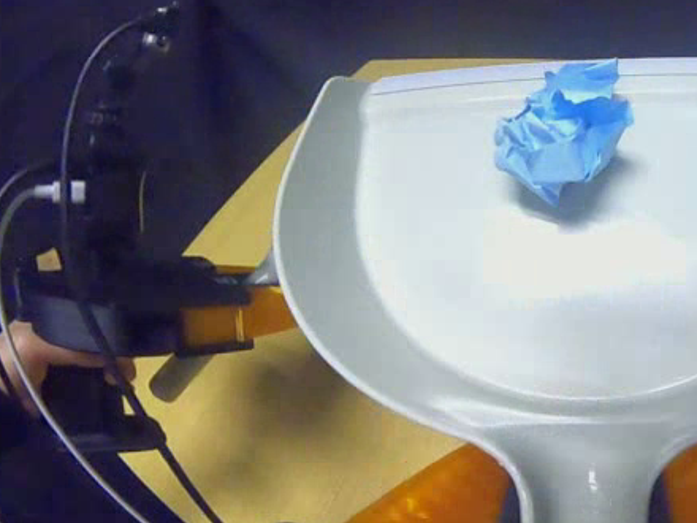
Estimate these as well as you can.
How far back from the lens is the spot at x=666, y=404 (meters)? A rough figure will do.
Approx. 0.12 meters

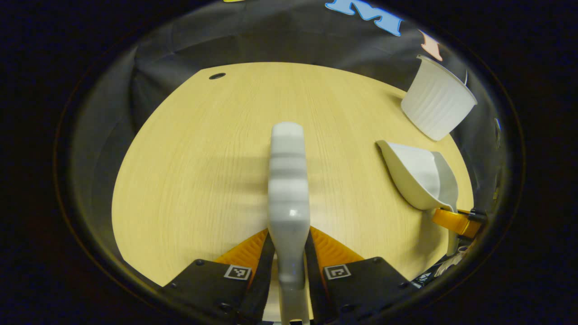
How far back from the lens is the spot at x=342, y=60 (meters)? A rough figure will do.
Approx. 0.40 meters

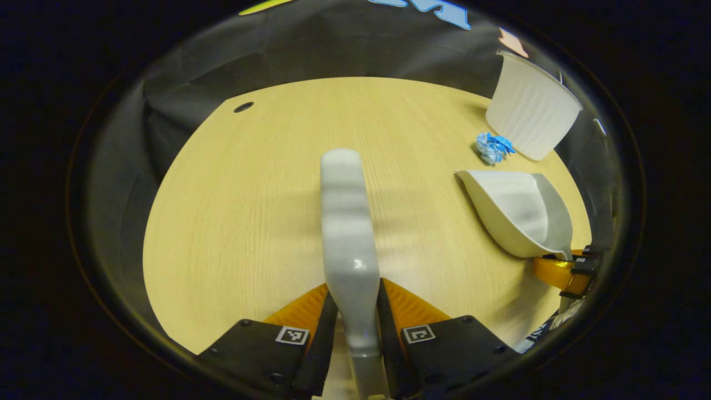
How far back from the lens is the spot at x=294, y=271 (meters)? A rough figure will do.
Approx. 0.15 meters

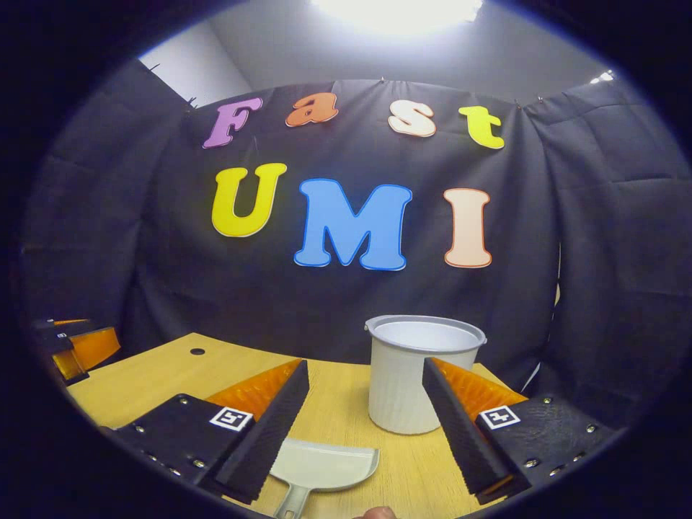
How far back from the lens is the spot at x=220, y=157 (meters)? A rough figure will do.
Approx. 0.74 meters

